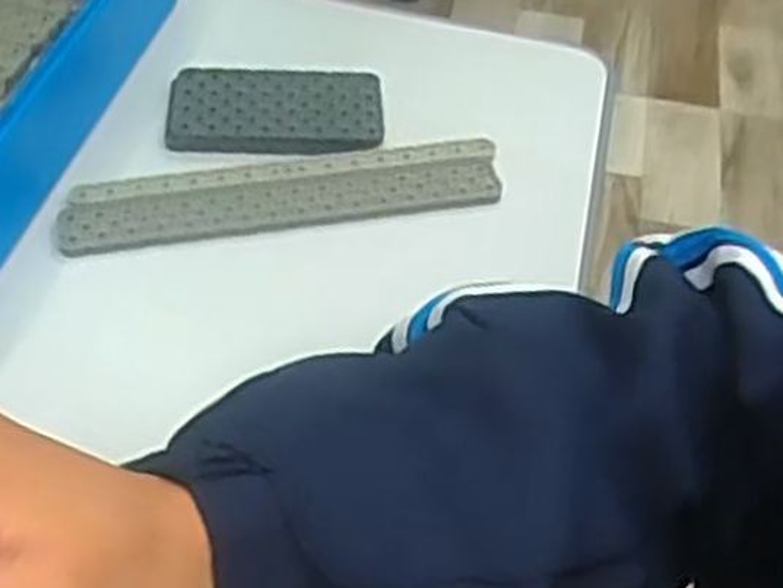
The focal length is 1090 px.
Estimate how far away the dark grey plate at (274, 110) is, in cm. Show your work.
Edge pixels: (167, 109), (384, 115)
True size ≈ 10.4 cm
Size in pixels = √((384 - 167)² + (115 - 109)²) = 217 px
Distance from the camera = focal length · true size / size in pixels = 1090 · 10.4 / 217 = 52.2 cm
